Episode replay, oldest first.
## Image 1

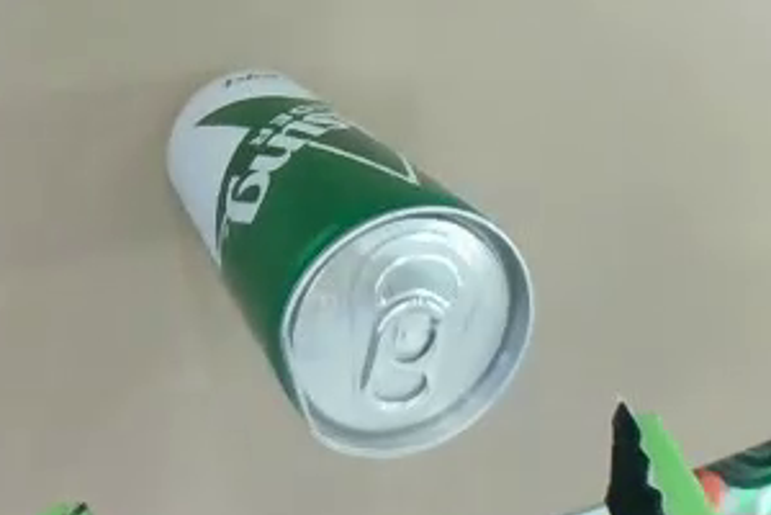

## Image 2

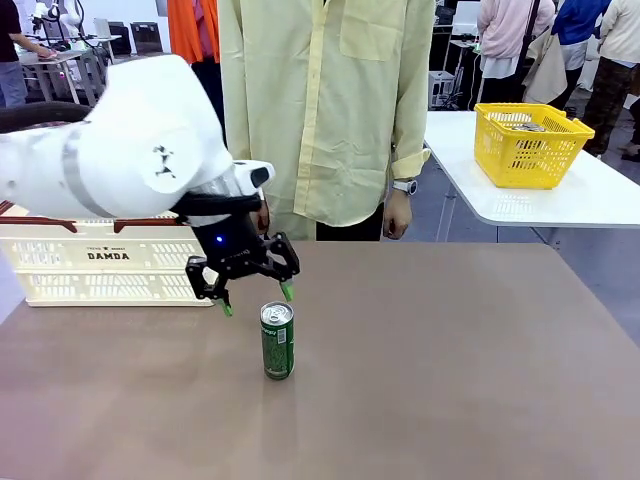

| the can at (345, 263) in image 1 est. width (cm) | 5 |
